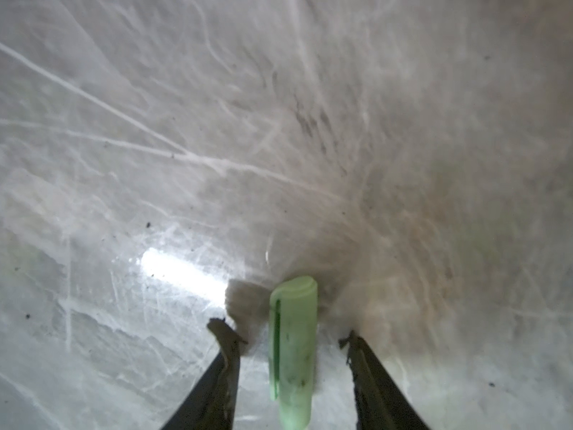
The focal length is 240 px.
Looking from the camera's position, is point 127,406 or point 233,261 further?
point 127,406

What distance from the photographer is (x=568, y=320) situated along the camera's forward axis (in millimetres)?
88

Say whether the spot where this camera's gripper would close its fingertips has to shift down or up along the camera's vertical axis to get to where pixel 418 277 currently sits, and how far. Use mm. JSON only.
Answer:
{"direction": "up", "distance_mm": 29}

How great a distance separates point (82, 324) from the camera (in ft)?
0.333

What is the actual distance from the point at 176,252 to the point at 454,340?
111 mm

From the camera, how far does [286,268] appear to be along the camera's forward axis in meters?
0.089

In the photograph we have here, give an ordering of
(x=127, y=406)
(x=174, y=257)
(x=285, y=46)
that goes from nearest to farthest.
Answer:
(x=285, y=46) < (x=174, y=257) < (x=127, y=406)

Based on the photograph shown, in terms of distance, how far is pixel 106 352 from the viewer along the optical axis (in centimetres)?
10.4

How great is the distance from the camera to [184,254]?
0.090m

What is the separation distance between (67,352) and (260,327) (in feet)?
0.276

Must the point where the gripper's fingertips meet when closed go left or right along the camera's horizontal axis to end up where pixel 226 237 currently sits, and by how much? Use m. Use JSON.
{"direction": "left", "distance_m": 0.023}

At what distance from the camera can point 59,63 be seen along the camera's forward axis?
76 mm

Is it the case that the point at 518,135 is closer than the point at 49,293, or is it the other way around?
the point at 518,135

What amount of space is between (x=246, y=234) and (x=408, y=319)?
2.69 inches

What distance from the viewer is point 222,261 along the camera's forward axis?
0.090 metres

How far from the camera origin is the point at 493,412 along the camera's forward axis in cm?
10.1

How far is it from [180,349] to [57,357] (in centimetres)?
5.5

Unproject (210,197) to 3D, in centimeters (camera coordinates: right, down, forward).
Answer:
(-2.6, -0.6, 8.4)

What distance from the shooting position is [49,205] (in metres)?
0.088

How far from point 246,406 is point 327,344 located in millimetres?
47

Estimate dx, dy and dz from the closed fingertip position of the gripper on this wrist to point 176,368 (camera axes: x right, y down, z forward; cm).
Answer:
(-4.8, 1.1, 1.0)

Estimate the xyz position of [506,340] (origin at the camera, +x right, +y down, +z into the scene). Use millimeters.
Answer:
(85, 46, 91)

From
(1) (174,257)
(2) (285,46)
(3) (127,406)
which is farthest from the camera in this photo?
(3) (127,406)

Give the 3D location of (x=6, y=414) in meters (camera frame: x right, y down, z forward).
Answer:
(-0.131, 0.088, 0.118)

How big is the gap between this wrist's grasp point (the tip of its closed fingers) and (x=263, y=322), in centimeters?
1.5

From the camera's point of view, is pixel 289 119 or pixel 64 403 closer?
pixel 289 119

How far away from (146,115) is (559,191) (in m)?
0.136
